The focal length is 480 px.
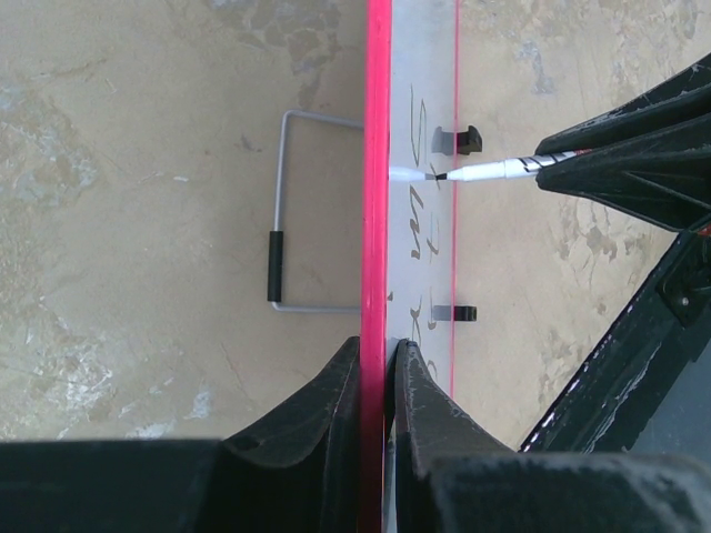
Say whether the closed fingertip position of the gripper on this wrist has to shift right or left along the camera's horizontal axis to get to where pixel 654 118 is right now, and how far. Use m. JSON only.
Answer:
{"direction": "right", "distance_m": 0.125}

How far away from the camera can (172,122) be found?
0.35 metres

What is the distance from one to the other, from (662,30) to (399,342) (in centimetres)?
61.1

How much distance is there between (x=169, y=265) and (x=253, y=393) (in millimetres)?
111

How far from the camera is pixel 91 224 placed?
33.2cm

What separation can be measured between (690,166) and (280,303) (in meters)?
0.28

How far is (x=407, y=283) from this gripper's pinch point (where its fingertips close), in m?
0.02

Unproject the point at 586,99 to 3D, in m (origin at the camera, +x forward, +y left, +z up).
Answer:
(0.485, -0.246, 0.179)

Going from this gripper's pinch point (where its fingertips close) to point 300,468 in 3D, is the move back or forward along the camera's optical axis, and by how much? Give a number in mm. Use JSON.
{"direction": "back", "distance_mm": 89}

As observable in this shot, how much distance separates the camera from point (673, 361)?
1.697 feet

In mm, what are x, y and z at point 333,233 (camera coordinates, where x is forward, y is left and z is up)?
(388, 16, 26)

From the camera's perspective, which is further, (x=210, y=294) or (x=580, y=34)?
(x=580, y=34)

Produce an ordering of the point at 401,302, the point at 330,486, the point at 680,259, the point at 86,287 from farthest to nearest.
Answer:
the point at 680,259, the point at 86,287, the point at 401,302, the point at 330,486

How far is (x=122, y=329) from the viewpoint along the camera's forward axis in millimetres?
337

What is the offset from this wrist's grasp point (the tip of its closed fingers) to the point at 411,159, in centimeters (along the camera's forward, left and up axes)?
(0.6, -1.0, 6.0)

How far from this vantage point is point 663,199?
21.5 cm

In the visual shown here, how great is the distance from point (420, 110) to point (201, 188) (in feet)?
0.75

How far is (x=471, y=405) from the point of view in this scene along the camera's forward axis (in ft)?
1.42

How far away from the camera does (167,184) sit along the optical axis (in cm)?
34.7

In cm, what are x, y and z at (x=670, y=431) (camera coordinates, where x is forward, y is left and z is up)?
(51.3, -36.6, -19.3)

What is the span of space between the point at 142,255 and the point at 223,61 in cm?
15.2

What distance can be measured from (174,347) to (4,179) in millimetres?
145

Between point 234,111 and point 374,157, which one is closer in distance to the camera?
point 374,157

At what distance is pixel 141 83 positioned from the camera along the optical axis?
34.3 centimetres

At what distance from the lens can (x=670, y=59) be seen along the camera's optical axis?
0.53 metres

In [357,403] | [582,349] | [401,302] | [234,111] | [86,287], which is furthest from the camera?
[582,349]

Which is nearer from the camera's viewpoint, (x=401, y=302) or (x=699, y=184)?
(x=401, y=302)
